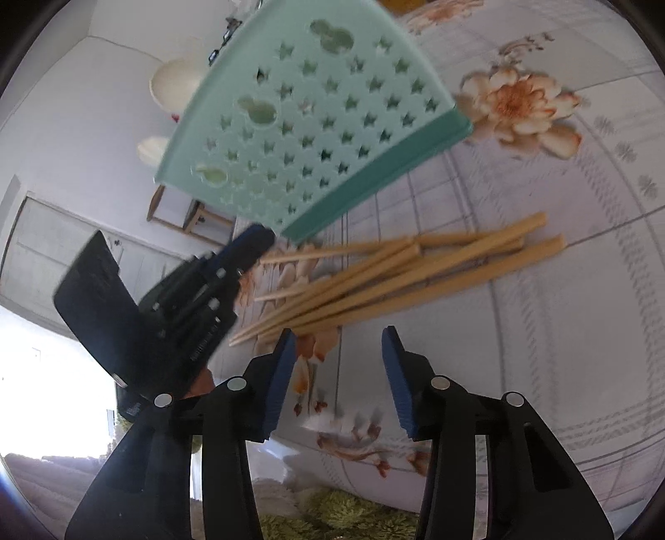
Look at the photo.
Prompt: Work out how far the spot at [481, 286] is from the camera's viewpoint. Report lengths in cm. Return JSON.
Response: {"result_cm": 11.3}

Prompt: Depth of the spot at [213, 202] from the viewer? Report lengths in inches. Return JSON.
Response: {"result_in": 7.0}

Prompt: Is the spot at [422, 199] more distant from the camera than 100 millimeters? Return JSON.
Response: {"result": true}

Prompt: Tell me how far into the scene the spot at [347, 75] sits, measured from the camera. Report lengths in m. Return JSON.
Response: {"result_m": 0.109}

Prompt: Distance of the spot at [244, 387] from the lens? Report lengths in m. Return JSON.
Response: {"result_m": 0.075}

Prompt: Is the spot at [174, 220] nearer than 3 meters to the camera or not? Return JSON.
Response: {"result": true}

